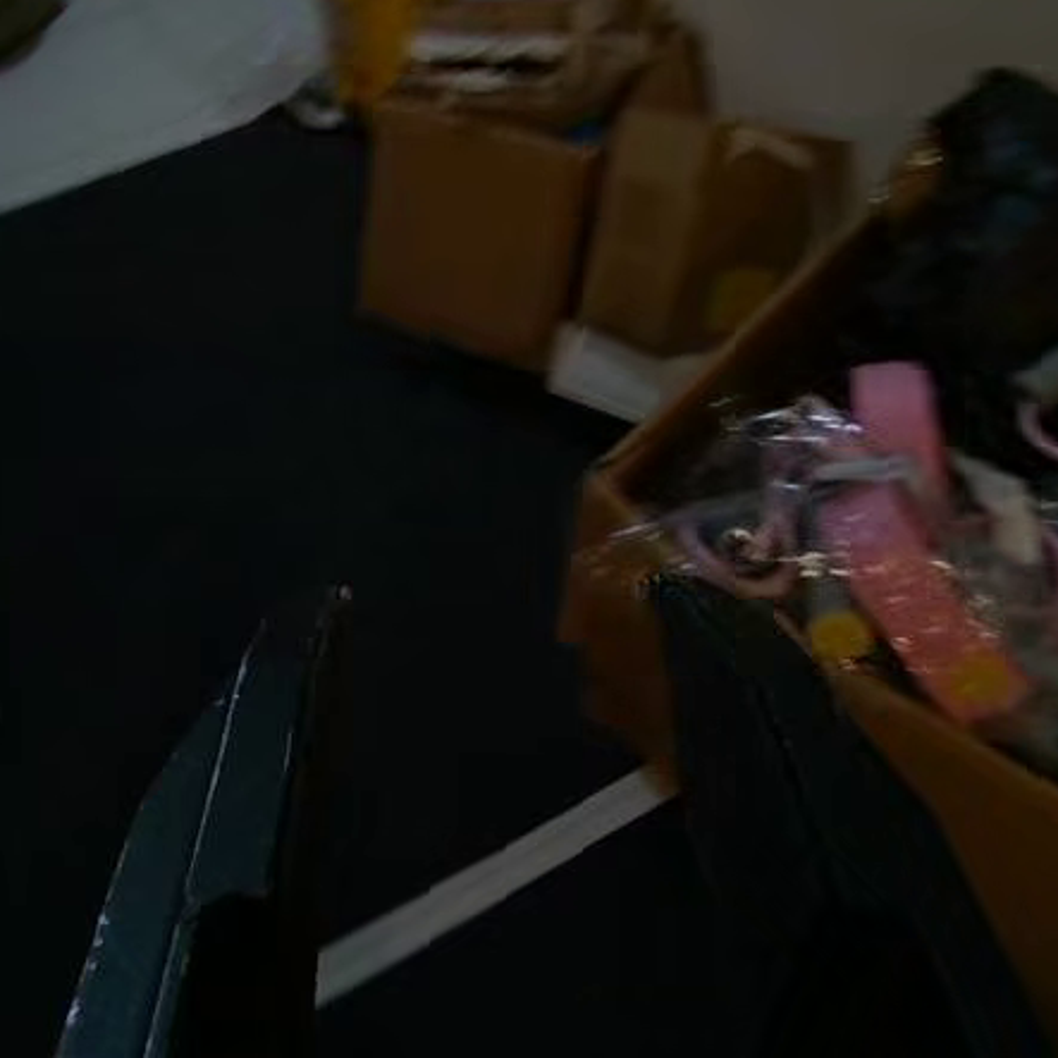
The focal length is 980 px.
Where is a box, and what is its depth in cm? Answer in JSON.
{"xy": [712, 204], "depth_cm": 91.1}
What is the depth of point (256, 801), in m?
0.074
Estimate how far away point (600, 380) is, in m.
1.032
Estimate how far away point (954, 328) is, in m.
0.655
